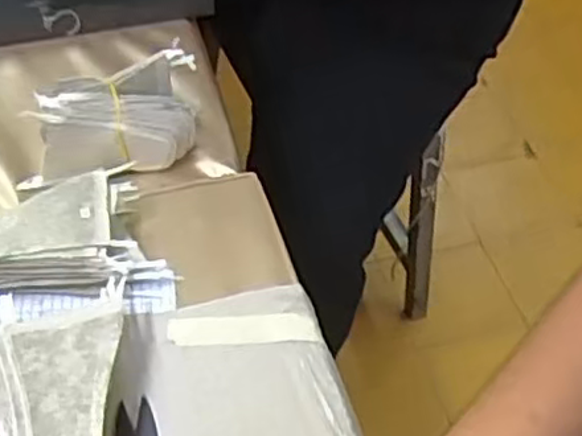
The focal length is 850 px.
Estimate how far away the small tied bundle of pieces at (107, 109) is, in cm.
57.8
